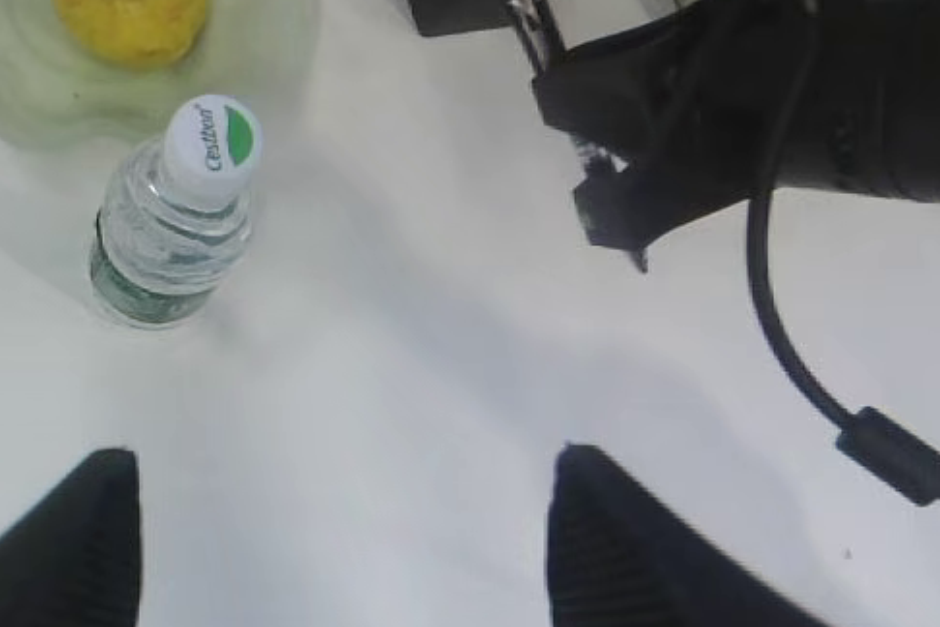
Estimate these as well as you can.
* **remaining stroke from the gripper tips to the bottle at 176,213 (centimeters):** 21.9
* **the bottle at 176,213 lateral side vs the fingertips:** left
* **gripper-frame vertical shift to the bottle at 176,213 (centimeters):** down 3.2
